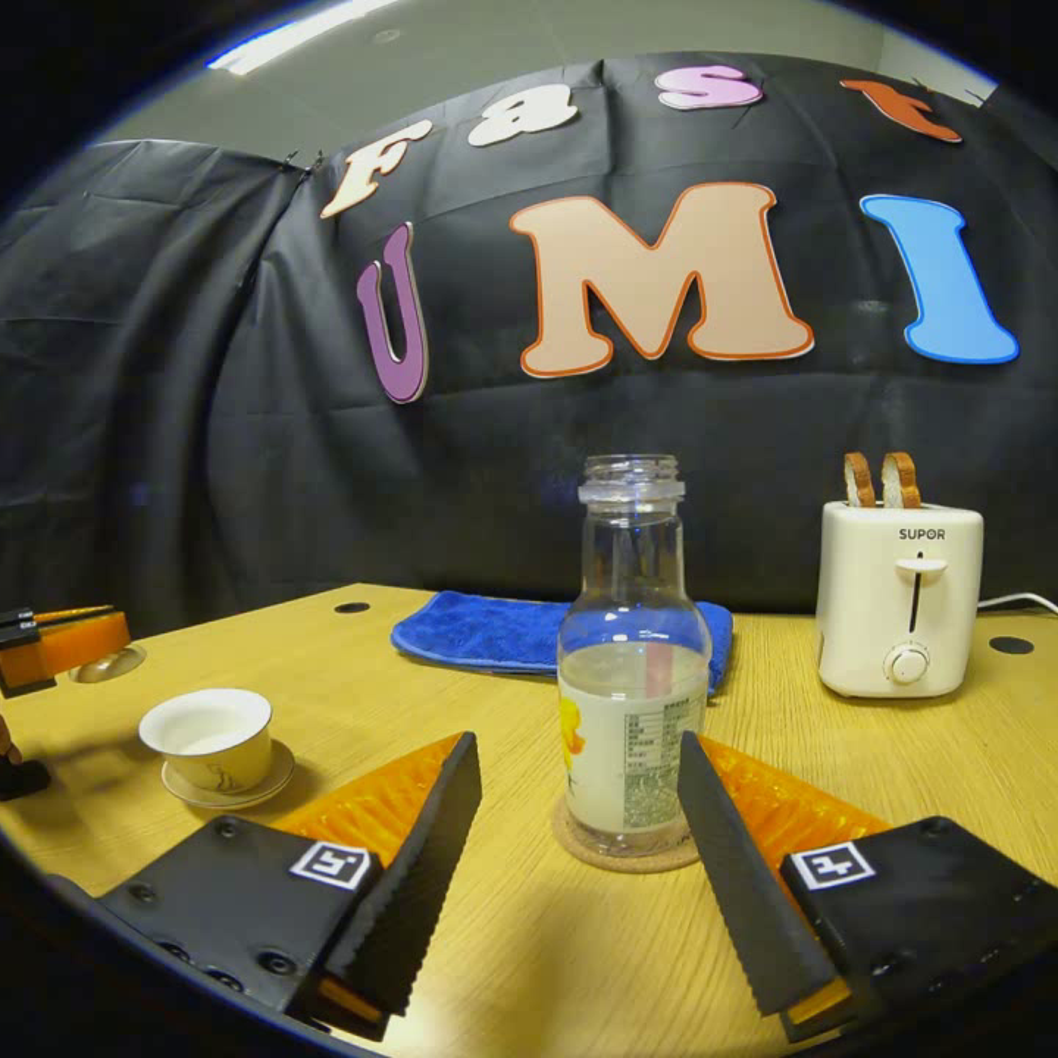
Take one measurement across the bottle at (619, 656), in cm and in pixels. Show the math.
Actual size ~ 5.5 cm
Edge pixels: (559, 656), (710, 656)
Size in pixels = 710 - 559 = 151 px
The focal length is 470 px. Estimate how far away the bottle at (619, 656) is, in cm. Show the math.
Depth = focal length * actual size / size in pixels = 470 * 5.5 / 151 = 17.1 cm
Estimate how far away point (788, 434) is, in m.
0.488
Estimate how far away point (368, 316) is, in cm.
68.5
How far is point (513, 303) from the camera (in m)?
0.577
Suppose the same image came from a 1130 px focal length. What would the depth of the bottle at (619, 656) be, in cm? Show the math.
Depth = focal length * actual size / size in pixels = 1130 * 5.5 / 151 = 41.2 cm
